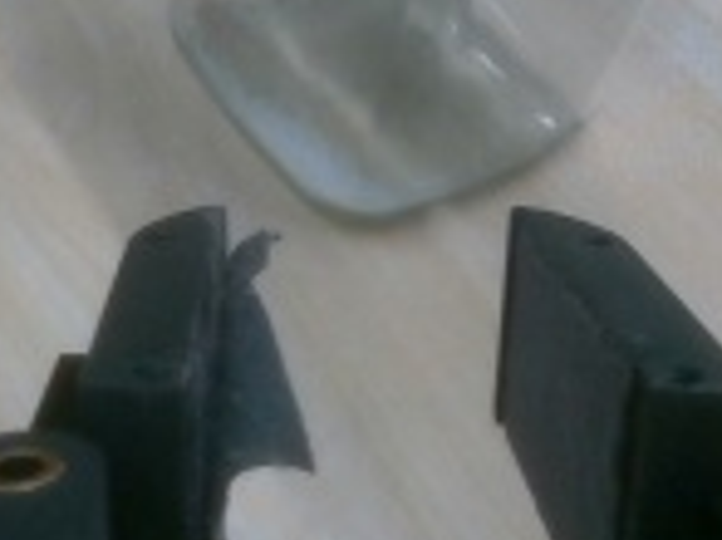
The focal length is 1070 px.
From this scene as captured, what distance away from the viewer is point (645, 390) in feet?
0.244

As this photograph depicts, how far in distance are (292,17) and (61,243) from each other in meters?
0.056

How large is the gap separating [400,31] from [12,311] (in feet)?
0.258

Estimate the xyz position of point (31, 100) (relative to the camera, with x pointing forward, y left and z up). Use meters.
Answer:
(0.202, 0.064, 0.033)

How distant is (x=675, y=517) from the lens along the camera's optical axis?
2.99 inches

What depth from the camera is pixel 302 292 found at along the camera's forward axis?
188 mm

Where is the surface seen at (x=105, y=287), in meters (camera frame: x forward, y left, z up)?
(0.181, 0.044, -0.003)

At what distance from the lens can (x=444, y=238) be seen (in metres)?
0.201

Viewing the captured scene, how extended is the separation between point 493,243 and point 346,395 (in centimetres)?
4.5

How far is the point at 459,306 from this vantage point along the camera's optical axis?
192 millimetres

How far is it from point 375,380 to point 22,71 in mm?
94

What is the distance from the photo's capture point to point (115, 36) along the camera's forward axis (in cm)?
21.7

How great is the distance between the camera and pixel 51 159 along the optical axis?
195 mm

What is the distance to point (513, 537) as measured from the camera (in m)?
0.168

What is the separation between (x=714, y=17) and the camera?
0.842 feet

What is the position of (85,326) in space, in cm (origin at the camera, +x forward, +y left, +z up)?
(17.6, 4.6, -0.9)
